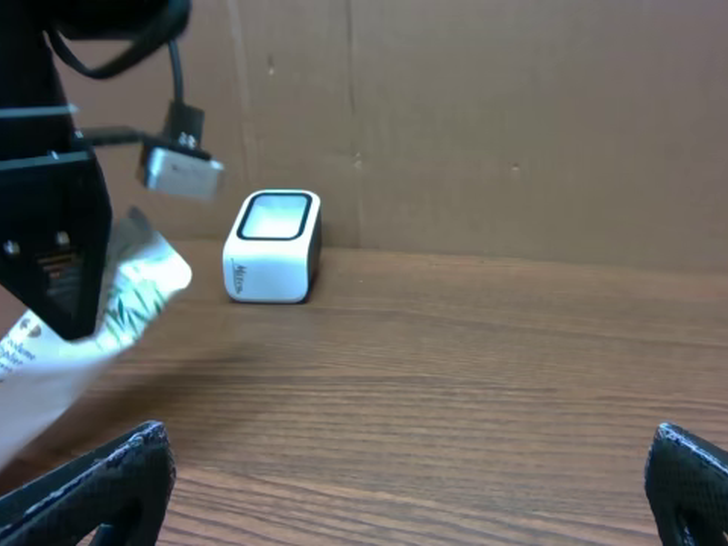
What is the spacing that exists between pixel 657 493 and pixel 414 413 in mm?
294

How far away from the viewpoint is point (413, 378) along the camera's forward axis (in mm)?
412

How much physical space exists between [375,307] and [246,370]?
0.497 feet

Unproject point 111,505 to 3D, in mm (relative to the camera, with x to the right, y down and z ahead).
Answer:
(-39, 36, 80)

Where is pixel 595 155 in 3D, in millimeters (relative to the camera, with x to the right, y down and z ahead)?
(268, -136, 546)

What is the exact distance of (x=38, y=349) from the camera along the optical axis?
28.2cm

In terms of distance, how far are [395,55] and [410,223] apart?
202mm

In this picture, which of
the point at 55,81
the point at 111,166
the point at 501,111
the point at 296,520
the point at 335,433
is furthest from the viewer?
the point at 111,166

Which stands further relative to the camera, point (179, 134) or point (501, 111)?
point (501, 111)

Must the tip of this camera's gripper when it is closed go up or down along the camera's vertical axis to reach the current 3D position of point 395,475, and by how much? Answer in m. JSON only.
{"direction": "down", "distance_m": 0.098}

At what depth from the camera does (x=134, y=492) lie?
86 mm

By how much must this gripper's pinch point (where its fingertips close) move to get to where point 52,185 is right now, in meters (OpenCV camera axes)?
(-0.158, -0.077, 0.155)

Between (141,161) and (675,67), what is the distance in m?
0.522

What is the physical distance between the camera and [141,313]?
297 millimetres

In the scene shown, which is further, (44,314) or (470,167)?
(470,167)

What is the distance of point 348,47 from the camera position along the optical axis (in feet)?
1.857

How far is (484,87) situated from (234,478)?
0.464 m

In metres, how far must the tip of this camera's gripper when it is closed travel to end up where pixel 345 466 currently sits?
0.254

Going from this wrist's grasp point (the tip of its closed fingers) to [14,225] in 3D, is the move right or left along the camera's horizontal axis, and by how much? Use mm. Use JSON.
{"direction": "left", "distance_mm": 174}

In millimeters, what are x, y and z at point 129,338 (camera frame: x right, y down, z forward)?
(-135, 38, 297)

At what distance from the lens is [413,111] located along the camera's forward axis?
57.8cm

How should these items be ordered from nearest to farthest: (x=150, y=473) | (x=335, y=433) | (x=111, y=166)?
(x=150, y=473)
(x=335, y=433)
(x=111, y=166)

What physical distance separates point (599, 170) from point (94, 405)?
55.4 centimetres

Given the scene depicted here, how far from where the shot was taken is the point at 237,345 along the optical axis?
467 mm

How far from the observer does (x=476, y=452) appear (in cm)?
33.4

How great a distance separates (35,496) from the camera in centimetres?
6.9

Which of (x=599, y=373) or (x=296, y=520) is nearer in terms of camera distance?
(x=296, y=520)
